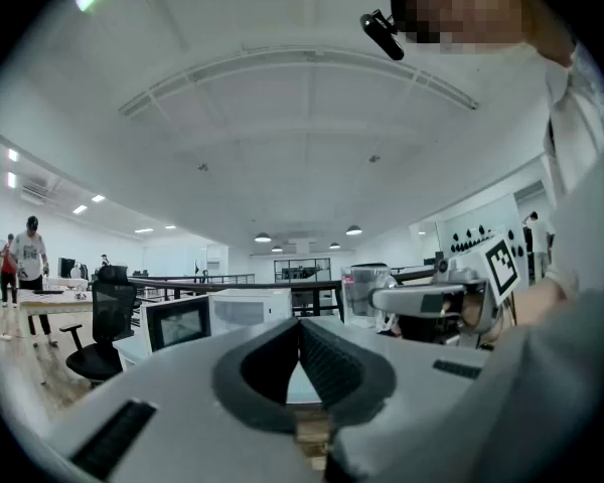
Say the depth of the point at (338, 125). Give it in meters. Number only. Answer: 2.42
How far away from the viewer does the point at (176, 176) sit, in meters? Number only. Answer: 2.64
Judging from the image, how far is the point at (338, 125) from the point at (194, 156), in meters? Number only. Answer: 3.11
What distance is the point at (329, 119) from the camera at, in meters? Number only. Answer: 2.29
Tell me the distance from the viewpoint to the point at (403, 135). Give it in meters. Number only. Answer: 2.46
